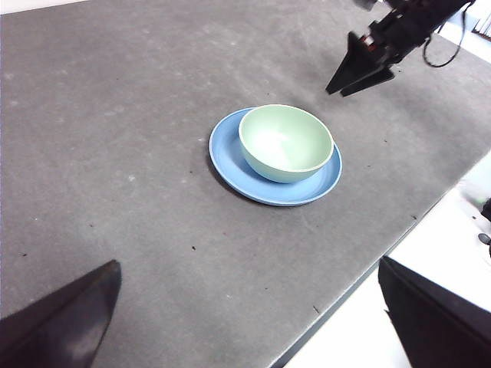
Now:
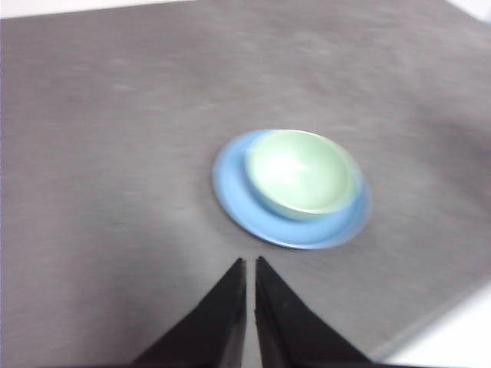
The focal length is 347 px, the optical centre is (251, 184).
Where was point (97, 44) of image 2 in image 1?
out of view
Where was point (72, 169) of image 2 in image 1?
out of view
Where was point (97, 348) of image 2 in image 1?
out of view
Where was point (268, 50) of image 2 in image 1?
[176, 46]
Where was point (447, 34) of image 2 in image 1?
[347, 14]
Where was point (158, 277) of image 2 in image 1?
hidden
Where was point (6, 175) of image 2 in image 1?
out of view
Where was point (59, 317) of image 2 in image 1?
out of view
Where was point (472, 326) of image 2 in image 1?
hidden
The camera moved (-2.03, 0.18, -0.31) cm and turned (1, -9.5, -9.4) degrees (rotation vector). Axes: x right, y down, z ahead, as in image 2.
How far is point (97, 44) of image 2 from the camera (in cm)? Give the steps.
Same point in image 1: out of view, so can't triangulate
Depth by eye ~ 65.6 cm
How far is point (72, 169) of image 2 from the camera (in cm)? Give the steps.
Same point in image 1: out of view, so can't triangulate
Depth by eye ~ 46.7 cm
